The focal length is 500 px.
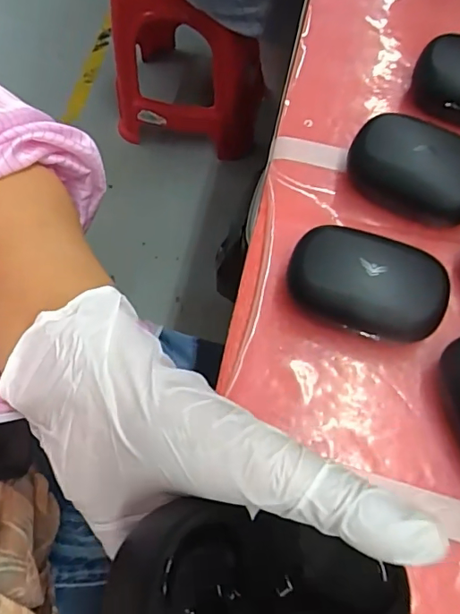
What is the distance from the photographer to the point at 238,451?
15.8 cm

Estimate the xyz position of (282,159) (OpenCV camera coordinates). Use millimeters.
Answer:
(36, -102, 351)

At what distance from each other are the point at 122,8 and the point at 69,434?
1.141 meters

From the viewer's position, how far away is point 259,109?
1.165m

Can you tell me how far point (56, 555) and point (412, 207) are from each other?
0.297m

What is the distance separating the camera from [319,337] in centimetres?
29.5

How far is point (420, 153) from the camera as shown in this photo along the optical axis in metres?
0.304

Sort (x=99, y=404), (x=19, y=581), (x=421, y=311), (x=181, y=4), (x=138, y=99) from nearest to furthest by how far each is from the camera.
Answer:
(x=99, y=404), (x=19, y=581), (x=421, y=311), (x=181, y=4), (x=138, y=99)

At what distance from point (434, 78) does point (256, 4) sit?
70.6cm

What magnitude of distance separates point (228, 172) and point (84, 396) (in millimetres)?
1183

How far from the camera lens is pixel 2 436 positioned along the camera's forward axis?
0.203m

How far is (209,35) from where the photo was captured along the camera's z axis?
1024mm

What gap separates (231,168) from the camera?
1.287 meters

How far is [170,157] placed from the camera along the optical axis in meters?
1.343

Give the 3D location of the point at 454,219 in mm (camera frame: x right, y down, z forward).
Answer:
(136, -53, 312)

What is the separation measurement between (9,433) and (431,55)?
34.2 centimetres

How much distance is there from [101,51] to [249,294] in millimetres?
1506

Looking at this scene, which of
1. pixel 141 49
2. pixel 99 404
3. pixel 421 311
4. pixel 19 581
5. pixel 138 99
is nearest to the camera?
pixel 99 404

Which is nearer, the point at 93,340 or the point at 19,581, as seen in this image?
the point at 93,340

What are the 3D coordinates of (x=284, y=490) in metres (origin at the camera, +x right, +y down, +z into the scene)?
(0.017, 0.056, 0.155)

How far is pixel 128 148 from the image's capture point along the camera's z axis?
53.92 inches

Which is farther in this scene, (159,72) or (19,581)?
(159,72)

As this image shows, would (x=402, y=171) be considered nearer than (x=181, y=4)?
Yes
